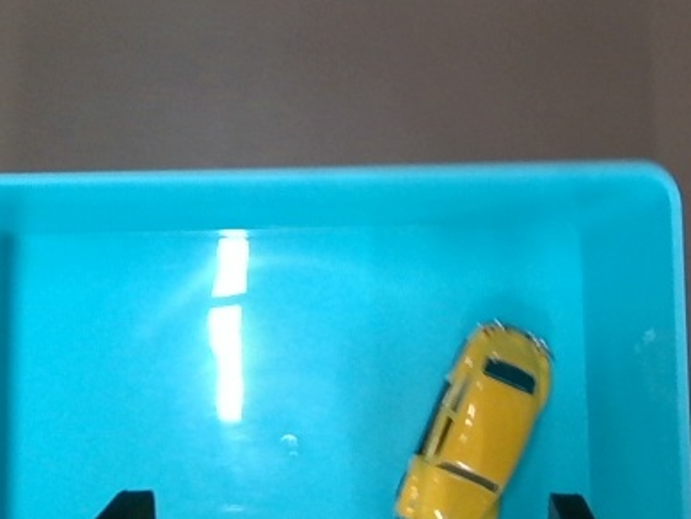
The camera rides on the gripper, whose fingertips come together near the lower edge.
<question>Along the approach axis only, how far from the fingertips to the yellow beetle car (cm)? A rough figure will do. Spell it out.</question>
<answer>Fourteen centimetres</answer>
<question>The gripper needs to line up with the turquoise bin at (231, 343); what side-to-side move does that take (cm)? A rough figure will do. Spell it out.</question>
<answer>Seven centimetres to the left</answer>
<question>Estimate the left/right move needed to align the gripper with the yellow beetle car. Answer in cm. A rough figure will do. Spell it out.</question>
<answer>Five centimetres to the right</answer>
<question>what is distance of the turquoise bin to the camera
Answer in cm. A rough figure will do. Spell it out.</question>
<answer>Thirty-four centimetres</answer>
